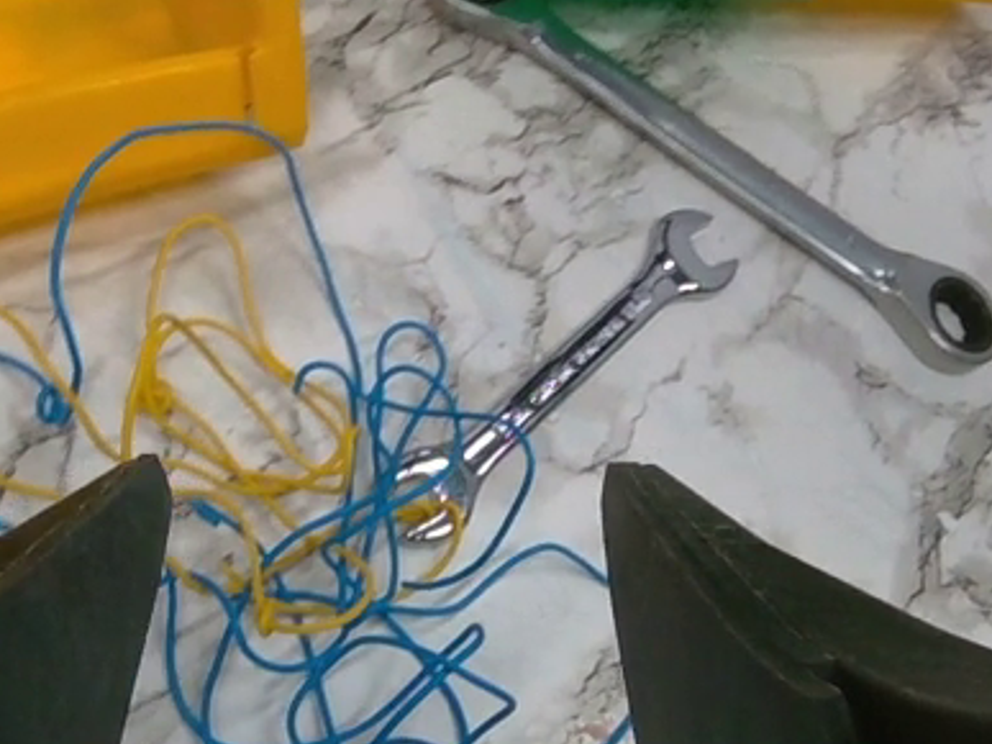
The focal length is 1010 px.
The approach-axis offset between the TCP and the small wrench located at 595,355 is 10.8 centimetres.
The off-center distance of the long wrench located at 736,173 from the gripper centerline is 10.7 centimetres right.
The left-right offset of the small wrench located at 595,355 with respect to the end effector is 5.3 centimetres right.
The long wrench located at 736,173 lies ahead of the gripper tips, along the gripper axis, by 18.2 centimetres.
